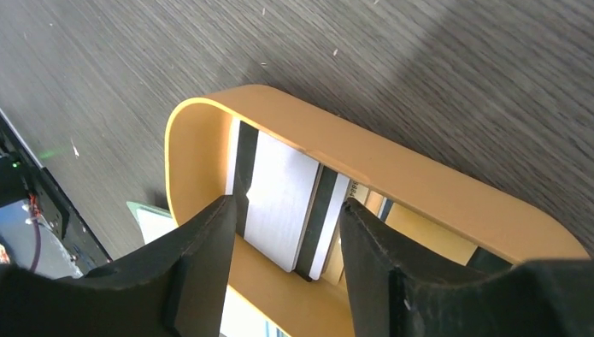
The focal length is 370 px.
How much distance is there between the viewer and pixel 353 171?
0.399ft

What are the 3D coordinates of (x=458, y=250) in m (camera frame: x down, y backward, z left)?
(0.031, -0.144, -0.062)

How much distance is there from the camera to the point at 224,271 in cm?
11.9

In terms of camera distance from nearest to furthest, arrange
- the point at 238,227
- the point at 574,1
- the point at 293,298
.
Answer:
the point at 574,1, the point at 293,298, the point at 238,227

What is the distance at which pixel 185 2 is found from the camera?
7.93 inches

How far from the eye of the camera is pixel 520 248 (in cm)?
10.3

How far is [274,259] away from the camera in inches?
8.11

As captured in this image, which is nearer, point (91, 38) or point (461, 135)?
point (461, 135)

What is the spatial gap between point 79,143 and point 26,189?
0.617ft

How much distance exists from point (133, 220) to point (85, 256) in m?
0.186

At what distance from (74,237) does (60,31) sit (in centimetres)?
28.4

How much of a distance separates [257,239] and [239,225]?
0.015m

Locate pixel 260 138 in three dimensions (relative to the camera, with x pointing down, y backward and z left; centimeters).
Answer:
(-1.5, -17.8, 1.8)

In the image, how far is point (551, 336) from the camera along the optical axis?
1.29 inches

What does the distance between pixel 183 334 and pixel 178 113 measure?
0.376 feet

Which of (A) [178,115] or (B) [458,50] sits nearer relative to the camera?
(B) [458,50]

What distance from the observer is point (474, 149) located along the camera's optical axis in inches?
5.40

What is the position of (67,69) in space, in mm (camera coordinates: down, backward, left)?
(-88, -322, 204)

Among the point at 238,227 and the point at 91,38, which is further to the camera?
the point at 91,38

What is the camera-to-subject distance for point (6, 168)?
1.520 feet

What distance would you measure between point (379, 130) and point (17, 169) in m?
0.508

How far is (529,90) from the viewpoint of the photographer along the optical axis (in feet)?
0.394

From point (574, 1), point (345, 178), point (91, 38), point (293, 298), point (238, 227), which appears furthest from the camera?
point (91, 38)
